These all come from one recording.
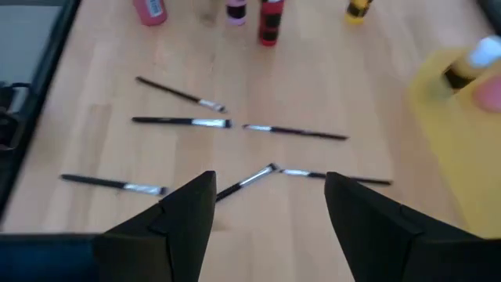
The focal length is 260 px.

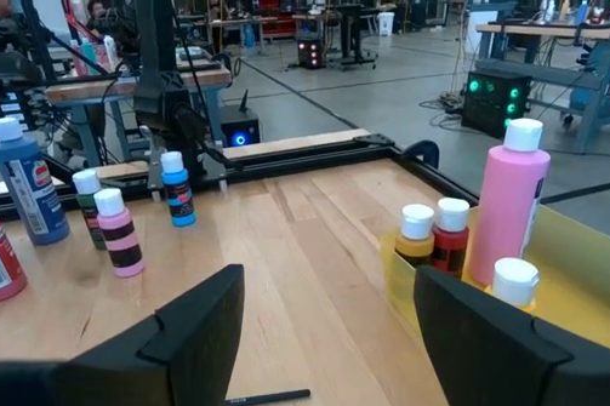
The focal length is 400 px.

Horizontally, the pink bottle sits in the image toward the right.
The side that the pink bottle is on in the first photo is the left.
